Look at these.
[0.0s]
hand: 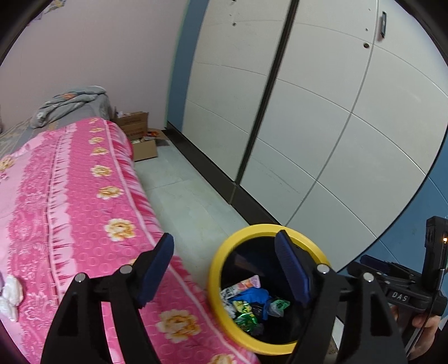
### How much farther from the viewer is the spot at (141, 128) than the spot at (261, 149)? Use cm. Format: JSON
{"value_cm": 43.6}

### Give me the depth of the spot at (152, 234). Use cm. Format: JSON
{"value_cm": 26.9}

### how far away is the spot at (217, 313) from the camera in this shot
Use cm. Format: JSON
{"value_cm": 20.3}

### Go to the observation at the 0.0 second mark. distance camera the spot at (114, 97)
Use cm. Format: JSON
{"value_cm": 112.8}

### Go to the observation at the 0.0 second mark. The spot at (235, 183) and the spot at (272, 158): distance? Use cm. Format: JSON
{"value_cm": 32.5}

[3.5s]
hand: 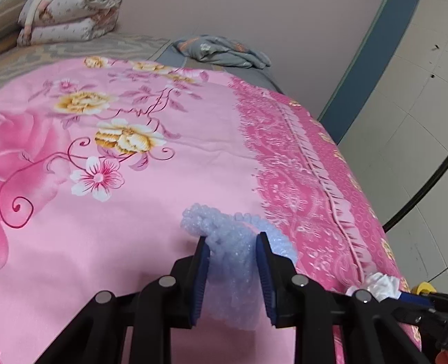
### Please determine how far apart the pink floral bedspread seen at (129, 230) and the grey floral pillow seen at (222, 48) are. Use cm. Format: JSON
{"value_cm": 100.5}

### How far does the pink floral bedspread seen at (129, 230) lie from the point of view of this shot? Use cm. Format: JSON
{"value_cm": 17.8}

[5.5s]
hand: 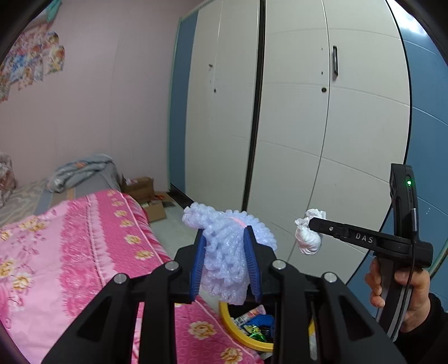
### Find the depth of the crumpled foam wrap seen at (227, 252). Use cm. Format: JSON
{"value_cm": 11.7}

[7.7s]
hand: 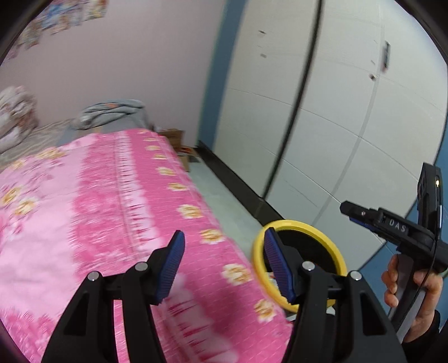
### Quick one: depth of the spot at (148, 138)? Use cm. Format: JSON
{"value_cm": 66.6}

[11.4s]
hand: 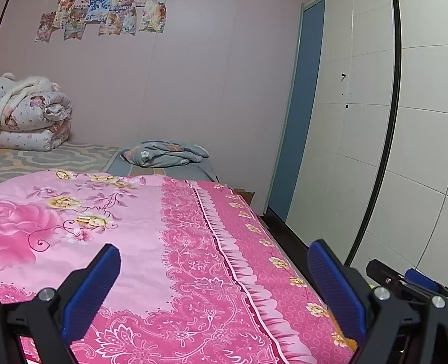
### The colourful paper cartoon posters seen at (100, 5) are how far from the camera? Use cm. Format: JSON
{"value_cm": 135.2}

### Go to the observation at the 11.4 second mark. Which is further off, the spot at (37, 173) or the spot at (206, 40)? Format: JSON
{"value": "spot at (206, 40)"}

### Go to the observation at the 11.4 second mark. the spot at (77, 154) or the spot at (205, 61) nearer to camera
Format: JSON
{"value": "spot at (77, 154)"}

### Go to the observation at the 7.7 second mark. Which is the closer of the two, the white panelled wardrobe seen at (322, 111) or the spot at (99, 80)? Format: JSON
{"value": "white panelled wardrobe seen at (322, 111)"}

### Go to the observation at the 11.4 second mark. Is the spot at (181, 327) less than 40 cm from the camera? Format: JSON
{"value": true}

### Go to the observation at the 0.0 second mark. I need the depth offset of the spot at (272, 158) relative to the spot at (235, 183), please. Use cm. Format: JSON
{"value_cm": -26.4}

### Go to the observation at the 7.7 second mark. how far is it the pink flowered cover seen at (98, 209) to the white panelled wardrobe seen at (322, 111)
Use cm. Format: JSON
{"value_cm": 93.5}

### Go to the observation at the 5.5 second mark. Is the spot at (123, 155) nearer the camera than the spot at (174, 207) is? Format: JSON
{"value": true}

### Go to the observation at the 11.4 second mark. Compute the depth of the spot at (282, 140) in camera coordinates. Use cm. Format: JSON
{"value_cm": 200.8}

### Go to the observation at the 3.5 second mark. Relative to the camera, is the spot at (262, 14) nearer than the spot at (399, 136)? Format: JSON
{"value": false}

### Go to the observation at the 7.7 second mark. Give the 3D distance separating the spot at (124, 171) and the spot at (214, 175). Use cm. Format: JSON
{"value_cm": 126.1}

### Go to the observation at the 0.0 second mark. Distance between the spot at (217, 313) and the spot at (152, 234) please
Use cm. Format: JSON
{"value_cm": 16.6}

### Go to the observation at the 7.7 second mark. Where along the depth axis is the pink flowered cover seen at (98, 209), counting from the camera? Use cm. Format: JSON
{"value_cm": 29.3}

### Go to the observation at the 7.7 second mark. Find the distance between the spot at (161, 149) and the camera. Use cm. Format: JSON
{"value_cm": 59.1}

